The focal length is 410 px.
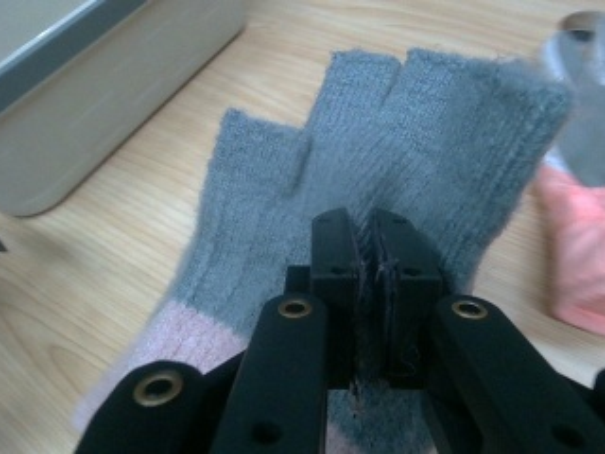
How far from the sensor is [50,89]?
0.23 meters

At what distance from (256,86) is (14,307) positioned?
0.22 m

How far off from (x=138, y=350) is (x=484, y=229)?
7.06 inches

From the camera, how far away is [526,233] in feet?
0.73

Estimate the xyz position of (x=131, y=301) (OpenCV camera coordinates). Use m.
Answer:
(-0.095, 0.042, 0.232)

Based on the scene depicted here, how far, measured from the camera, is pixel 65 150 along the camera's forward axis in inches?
10.15

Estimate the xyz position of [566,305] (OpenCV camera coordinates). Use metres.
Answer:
(0.116, 0.035, 0.176)

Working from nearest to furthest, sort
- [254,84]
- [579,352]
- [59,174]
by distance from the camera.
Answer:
[579,352] < [59,174] < [254,84]

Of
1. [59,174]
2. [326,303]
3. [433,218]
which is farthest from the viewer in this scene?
[59,174]

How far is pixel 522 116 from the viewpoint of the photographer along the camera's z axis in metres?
0.10

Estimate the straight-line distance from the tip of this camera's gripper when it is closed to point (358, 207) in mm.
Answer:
20

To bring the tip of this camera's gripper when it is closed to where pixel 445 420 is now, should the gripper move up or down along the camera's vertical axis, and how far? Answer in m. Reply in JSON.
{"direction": "down", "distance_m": 0.025}

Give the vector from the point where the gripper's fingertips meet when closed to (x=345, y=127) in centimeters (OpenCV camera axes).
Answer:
(0.3, -4.4, 4.3)

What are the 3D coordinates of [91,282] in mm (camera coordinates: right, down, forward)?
(-122, 32, 242)

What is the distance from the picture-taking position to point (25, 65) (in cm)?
21.4

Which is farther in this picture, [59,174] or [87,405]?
[59,174]

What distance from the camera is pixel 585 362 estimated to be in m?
0.18

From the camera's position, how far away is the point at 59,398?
0.683 feet

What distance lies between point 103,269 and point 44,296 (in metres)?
0.04

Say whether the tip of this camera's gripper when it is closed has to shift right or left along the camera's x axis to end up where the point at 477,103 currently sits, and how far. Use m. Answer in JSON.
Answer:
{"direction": "right", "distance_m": 0.034}

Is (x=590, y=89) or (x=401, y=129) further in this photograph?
(x=590, y=89)

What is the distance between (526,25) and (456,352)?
351mm

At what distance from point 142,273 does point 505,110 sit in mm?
209

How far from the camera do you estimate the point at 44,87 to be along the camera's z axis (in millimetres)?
228

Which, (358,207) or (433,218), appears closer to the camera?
(433,218)

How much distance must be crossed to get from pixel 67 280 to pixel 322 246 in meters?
0.21

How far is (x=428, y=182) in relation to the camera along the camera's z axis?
0.379 feet
